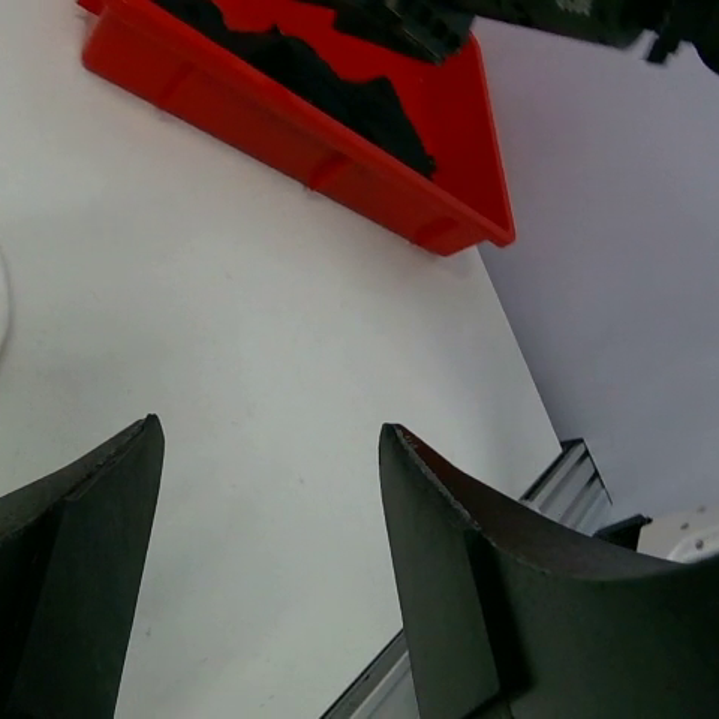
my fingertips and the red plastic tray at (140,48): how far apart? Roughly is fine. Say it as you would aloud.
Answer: three hundred twenty-five millimetres
